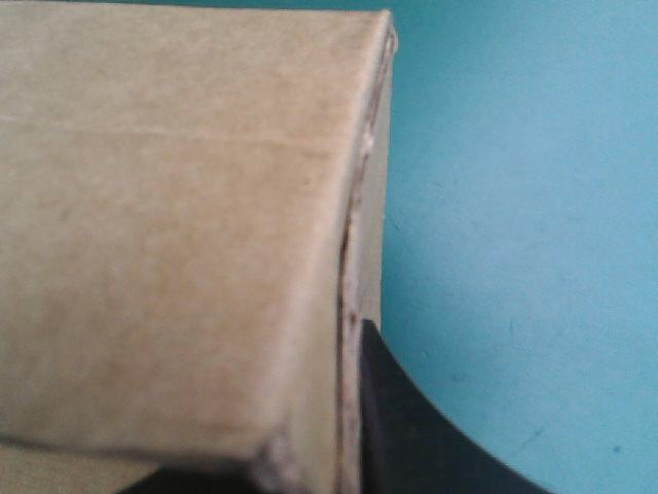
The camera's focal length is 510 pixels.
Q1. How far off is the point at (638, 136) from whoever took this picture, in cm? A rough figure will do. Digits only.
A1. 27

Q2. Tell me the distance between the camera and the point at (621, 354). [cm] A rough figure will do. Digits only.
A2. 25

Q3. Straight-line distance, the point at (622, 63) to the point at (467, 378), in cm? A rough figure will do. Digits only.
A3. 19

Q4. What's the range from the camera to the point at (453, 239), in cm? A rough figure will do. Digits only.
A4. 28

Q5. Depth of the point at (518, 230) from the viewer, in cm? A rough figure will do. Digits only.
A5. 27

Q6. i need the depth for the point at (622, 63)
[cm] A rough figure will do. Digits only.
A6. 27

